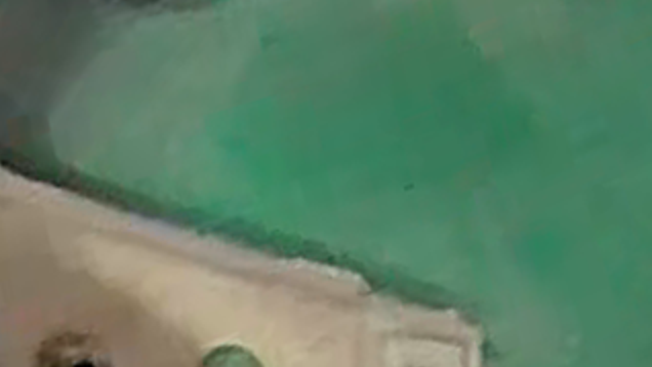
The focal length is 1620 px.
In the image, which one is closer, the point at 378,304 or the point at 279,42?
the point at 378,304

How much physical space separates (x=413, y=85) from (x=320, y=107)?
0.171ft

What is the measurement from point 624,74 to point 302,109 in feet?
0.58

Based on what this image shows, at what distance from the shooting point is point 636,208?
857 mm

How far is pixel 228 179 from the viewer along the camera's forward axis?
0.87 m

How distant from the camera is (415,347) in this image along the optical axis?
79.9 centimetres

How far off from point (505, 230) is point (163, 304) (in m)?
0.18

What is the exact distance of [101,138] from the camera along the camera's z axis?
0.86 m

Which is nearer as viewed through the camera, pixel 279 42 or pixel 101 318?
pixel 101 318

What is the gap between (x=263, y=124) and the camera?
87.9 centimetres

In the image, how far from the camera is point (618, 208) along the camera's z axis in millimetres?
858

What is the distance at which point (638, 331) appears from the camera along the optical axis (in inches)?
32.78

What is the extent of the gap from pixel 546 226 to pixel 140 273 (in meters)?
0.21

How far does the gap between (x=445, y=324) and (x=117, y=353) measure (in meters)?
0.16

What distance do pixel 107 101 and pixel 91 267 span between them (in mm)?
98

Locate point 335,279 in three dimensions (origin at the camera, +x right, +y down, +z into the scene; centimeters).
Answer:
(0.5, 4.8, 81.4)

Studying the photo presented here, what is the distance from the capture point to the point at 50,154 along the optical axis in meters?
0.85

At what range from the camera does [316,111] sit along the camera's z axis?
883 mm

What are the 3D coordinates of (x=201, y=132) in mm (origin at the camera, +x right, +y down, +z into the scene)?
(-66, -28, 874)

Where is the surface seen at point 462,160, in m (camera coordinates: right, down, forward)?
(0.073, -0.012, 0.871)
